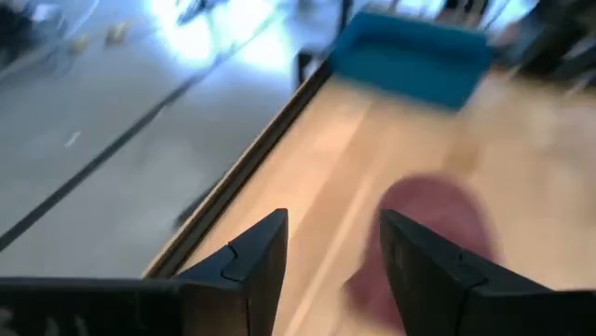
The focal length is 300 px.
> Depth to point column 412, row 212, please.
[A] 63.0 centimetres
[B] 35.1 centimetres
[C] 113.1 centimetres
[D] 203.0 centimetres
B
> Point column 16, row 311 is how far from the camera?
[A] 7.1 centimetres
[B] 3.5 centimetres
B
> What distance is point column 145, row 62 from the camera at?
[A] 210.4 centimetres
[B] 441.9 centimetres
A
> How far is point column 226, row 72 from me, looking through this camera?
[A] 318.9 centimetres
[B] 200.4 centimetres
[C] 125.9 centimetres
B
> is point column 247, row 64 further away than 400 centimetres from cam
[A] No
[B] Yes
A
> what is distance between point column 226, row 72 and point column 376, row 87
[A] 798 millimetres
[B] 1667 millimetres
B
